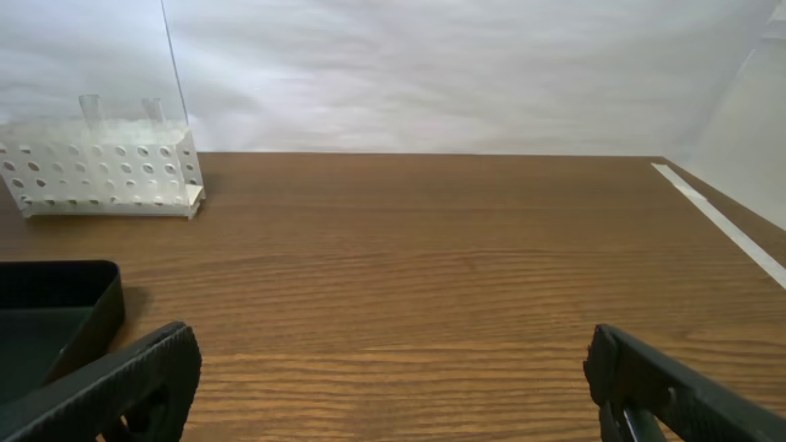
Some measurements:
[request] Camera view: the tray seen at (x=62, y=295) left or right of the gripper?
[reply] left
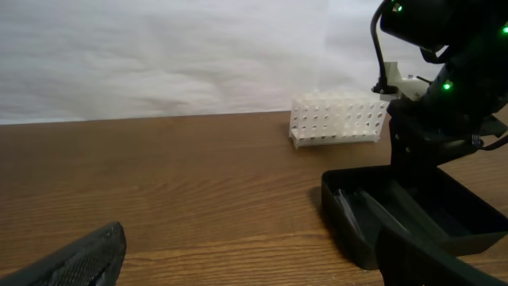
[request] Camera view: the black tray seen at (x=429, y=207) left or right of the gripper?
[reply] right
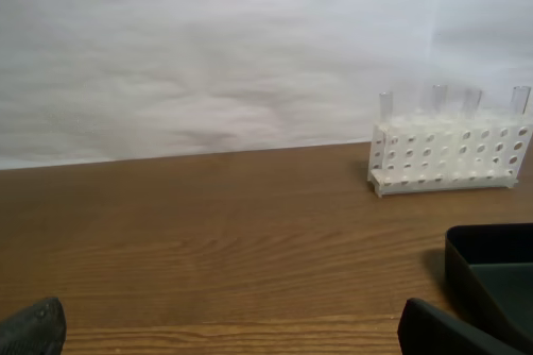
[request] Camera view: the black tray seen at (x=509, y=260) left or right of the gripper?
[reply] right
